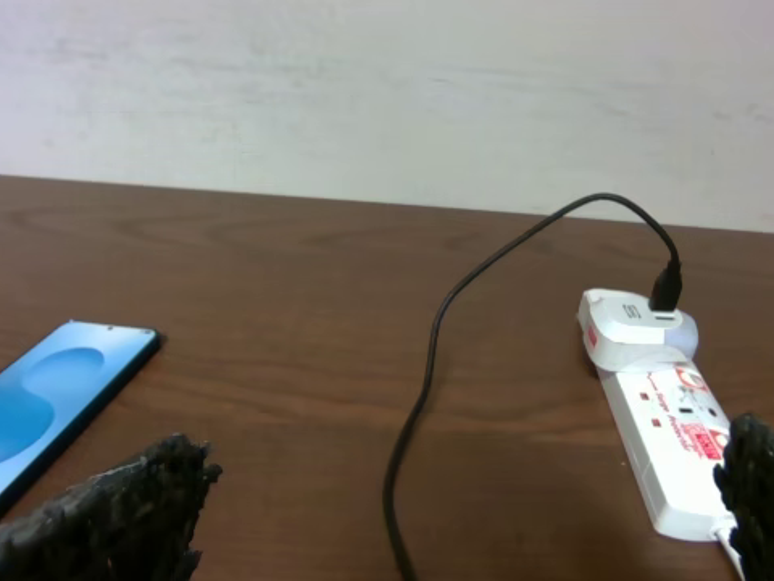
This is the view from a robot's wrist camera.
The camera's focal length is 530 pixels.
Figure out the distance from the fingertips to the phone.
30.7 centimetres
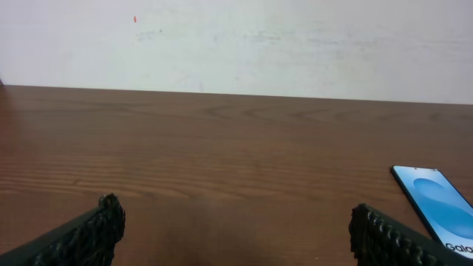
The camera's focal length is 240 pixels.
Figure out the distance from the fingertips to the phone.
34.9 centimetres
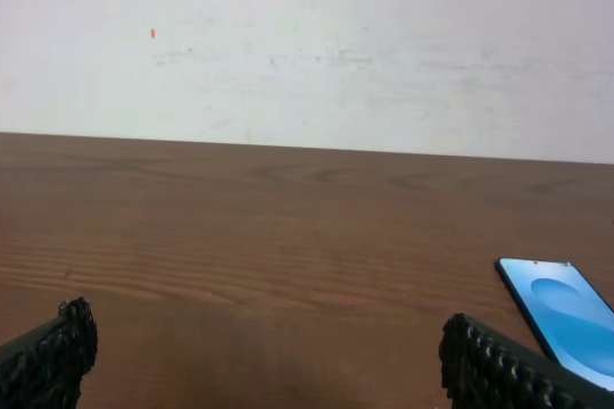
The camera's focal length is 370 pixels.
Figure out the distance from the fingertips to the phone.
32.5 centimetres
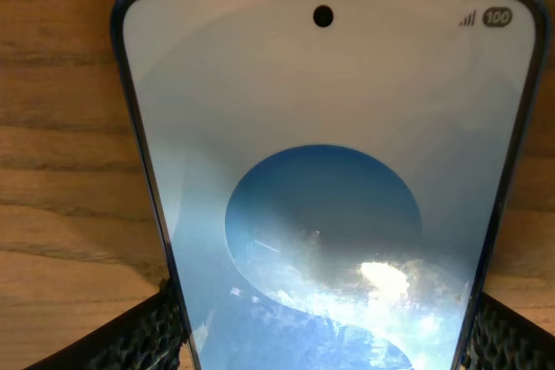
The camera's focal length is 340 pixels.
Figure out the distance from the fingertips to the phone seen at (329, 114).
5.7 centimetres
